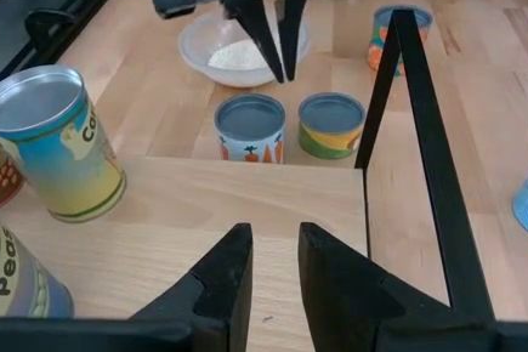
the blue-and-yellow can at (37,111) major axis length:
11 centimeters
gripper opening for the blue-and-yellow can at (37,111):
6 centimeters
